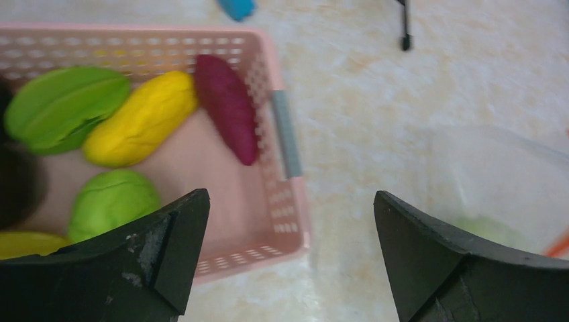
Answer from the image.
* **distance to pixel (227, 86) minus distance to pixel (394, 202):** 15 cm
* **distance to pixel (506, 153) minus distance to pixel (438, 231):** 36 cm
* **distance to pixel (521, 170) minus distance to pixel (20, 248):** 24 cm
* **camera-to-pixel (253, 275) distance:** 30 cm
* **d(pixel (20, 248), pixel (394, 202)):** 26 cm
